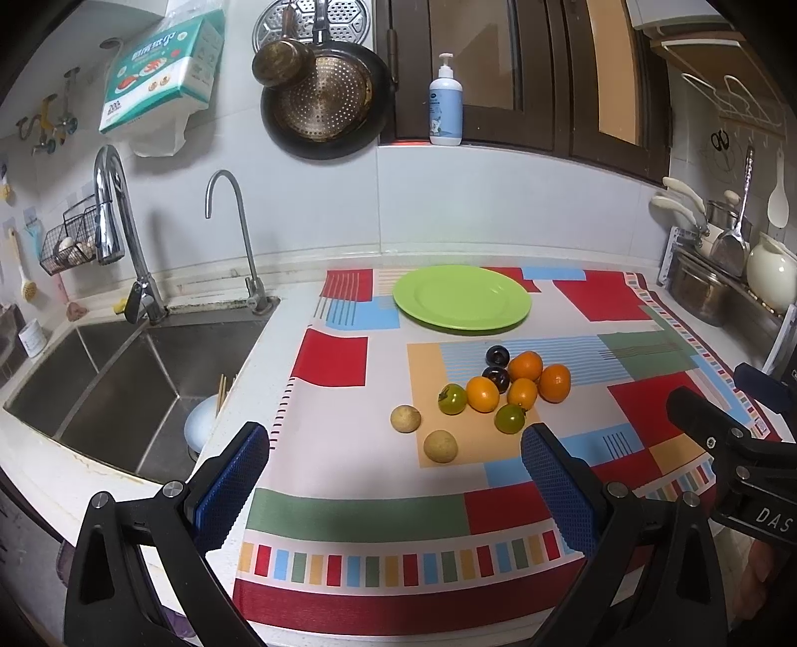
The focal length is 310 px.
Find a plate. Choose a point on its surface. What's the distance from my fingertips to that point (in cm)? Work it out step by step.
Where the fingertips would meet: at (394, 417), depth ≈ 13.1 cm
Plate: at (463, 297), depth ≈ 48.2 cm
Ahead = object depth - fingertip depth = 48.2 - 13.1 = 35.1 cm
Right of the fingertips ≈ 11.0 cm
Down from the fingertips ≈ -10.0 cm
Distance = √(ahead² + right² + down²) = √(35.1² + 11.0² + (-10.0)²) = 38.1 cm
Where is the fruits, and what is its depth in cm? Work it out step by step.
Position in the image: (492, 393)
Edges: (470, 406), (493, 383)
Span in pixels = √((493 - 470)² + (406 - 383)²) = 33 px
Physical span ≈ 3.1 cm
Distance = focal length × physical span / span in pixels = 310 × 3.1 / 33 = 29.1 cm
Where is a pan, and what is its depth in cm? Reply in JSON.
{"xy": [324, 99], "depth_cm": 36.0}
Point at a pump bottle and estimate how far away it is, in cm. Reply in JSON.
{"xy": [446, 107], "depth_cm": 41.0}
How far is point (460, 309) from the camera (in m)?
0.453
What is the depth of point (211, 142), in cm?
40.9
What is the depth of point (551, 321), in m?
0.427
